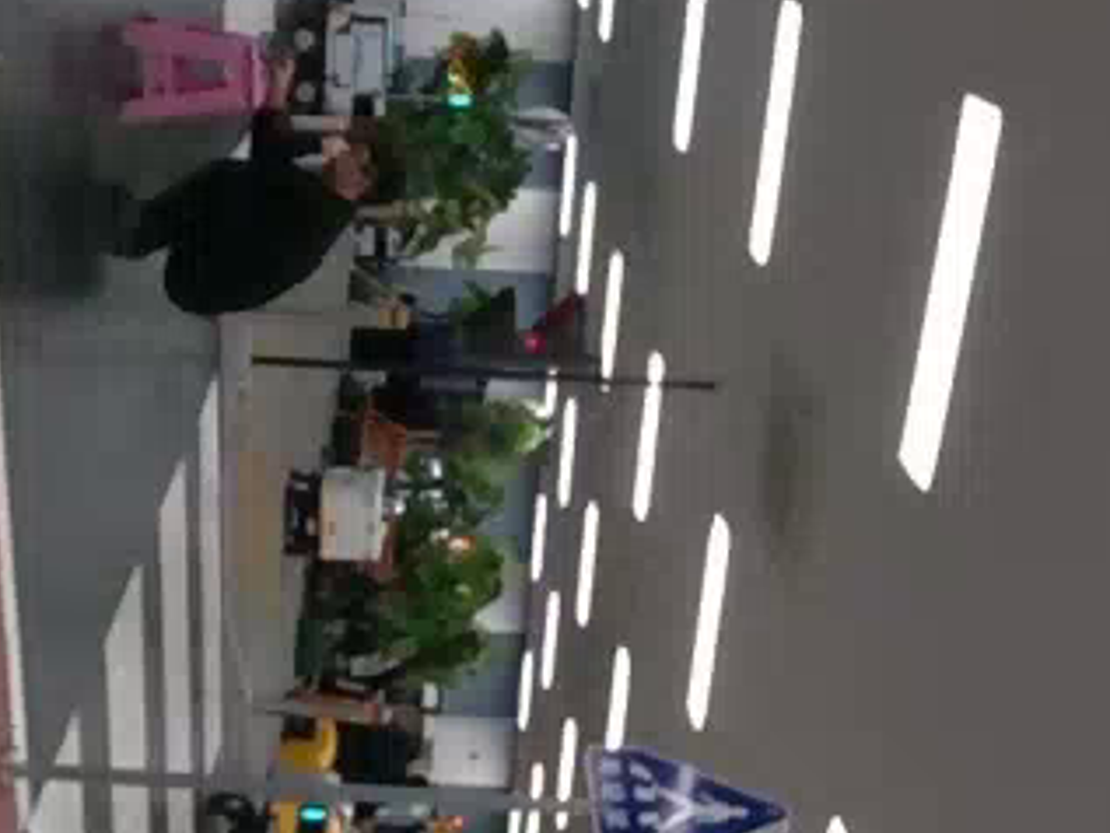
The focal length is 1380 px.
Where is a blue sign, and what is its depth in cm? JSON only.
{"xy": [670, 820], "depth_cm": 349.3}
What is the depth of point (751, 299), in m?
7.11
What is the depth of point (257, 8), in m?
7.71
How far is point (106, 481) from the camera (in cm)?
468.5
